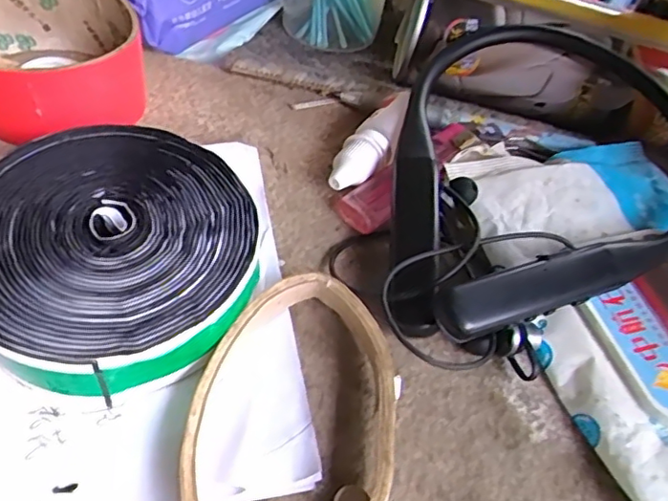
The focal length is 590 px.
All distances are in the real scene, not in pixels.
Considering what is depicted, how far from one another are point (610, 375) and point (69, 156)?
0.20 meters

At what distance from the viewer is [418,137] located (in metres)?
0.25

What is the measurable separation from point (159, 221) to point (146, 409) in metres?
0.06

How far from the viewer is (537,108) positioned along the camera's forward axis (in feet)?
1.01

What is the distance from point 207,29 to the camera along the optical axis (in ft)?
1.04

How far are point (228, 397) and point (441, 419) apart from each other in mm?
70

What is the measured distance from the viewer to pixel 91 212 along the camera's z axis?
0.20m

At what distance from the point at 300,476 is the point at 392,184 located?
11.8cm

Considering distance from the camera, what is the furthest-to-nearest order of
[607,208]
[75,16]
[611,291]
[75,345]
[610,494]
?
[75,16], [607,208], [611,291], [610,494], [75,345]

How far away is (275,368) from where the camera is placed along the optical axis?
19.6cm

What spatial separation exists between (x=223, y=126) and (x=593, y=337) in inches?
7.07

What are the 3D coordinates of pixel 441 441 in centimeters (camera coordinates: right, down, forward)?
(3.5, 6.2, 19.1)

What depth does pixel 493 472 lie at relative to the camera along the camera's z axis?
0.19 m

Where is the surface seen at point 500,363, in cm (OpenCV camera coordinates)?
(5.9, 4.0, 21.0)

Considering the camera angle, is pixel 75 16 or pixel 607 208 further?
pixel 75 16

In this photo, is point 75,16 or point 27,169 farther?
point 75,16

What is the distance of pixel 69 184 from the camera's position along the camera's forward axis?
201mm

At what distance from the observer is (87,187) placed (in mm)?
201

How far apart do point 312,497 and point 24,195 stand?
0.442 ft

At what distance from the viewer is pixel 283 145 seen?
268 millimetres

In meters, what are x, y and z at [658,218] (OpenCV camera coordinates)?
(0.141, -0.014, 0.257)

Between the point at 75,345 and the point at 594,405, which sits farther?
the point at 594,405

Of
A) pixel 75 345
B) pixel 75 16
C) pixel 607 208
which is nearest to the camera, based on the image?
pixel 75 345
